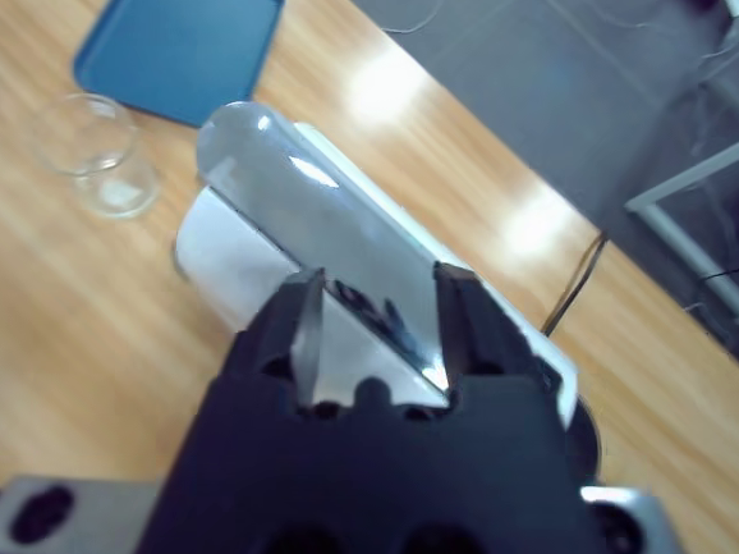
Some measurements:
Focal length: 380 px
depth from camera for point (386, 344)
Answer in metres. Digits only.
0.160
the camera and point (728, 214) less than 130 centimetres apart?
no
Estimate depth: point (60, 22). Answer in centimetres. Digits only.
38.6
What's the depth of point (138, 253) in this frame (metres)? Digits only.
0.346
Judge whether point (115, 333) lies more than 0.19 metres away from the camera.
yes
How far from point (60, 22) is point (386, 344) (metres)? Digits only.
0.489
